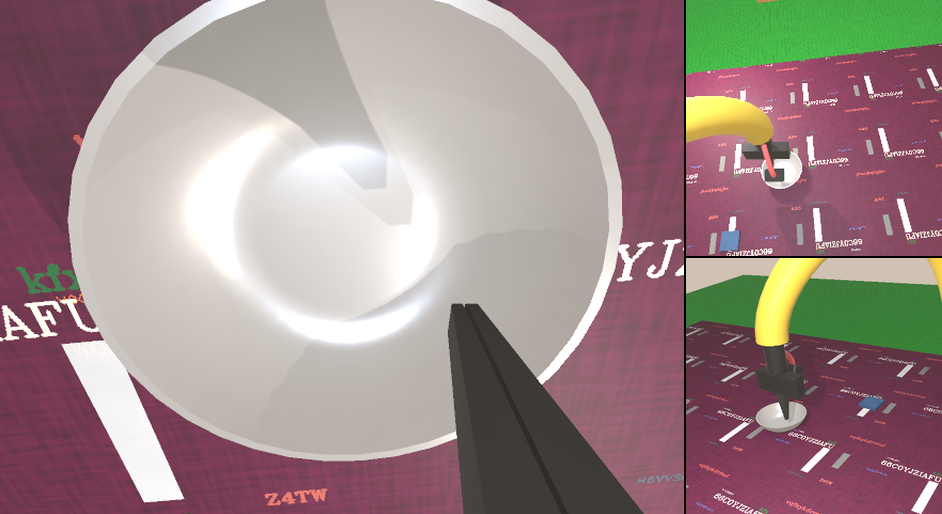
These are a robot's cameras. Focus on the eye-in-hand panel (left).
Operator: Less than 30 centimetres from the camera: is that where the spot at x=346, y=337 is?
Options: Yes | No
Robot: Yes
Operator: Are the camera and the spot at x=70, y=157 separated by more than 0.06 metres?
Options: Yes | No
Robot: Yes
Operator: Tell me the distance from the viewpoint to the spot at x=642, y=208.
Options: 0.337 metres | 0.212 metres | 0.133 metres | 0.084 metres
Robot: 0.133 metres
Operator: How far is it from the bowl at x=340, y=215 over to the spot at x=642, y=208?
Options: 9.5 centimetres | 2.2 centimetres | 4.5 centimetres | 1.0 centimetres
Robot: 9.5 centimetres
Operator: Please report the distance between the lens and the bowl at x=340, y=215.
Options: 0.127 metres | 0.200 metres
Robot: 0.127 metres
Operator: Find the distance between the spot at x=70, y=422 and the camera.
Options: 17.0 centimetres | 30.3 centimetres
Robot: 17.0 centimetres
